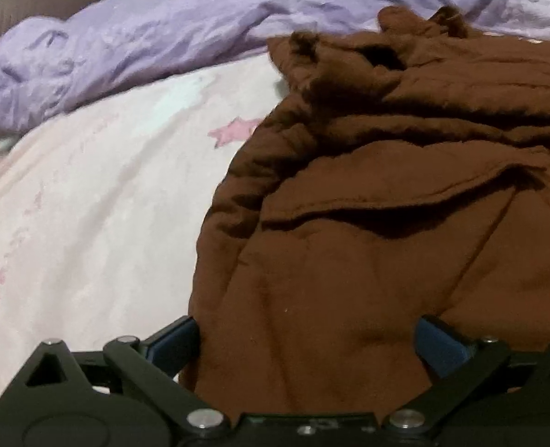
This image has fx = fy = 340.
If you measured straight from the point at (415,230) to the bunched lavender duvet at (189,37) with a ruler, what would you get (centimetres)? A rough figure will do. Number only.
52

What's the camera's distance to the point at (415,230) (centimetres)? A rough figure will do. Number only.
16

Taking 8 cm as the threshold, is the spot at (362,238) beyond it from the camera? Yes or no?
Yes

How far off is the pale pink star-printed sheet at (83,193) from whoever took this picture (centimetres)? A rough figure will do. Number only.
30

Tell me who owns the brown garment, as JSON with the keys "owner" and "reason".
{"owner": null, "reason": "The photo can't show who owns the garment."}

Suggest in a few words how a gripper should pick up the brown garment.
Pinch a raised fold and lift slowly.

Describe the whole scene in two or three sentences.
A rumpled brown garment lies on a pale sheet printed with pinkish stars. Bunched lavender fabric runs along the top of the view. A dark gripper with two blue-tipped fingers reaches in from the bottom edge.

